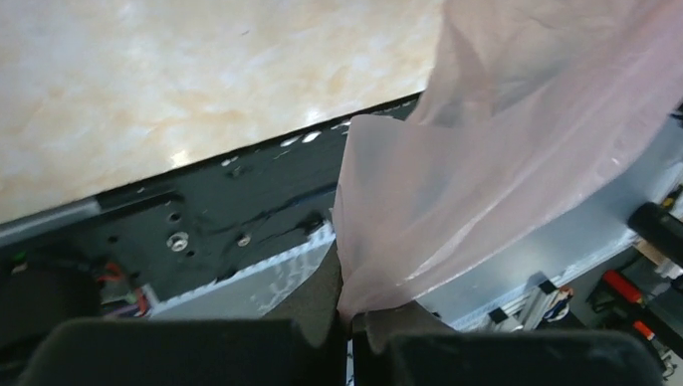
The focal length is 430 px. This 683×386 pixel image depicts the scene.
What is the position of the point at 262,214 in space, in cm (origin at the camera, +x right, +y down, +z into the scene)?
(-6.2, 1.7, 33.9)

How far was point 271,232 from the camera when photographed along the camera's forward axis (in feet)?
1.166

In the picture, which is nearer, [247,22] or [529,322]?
[247,22]

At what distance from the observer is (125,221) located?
0.928 feet

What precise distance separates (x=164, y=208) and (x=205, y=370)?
0.281 m

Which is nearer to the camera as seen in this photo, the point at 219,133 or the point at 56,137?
the point at 56,137

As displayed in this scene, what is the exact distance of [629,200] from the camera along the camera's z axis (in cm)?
76.4

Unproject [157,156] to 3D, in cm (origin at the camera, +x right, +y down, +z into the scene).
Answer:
(-11.5, -2.3, 27.1)

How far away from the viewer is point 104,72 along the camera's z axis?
224 mm

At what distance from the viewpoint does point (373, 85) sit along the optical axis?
0.316 metres

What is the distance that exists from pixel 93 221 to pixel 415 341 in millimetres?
291

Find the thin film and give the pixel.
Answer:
(520, 100)

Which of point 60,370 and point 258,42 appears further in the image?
point 258,42

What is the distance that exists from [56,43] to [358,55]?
0.173m

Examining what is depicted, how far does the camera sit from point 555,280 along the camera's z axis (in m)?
0.853

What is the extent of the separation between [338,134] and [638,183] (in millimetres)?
656

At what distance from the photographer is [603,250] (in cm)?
89.8

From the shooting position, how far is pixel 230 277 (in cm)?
36.0
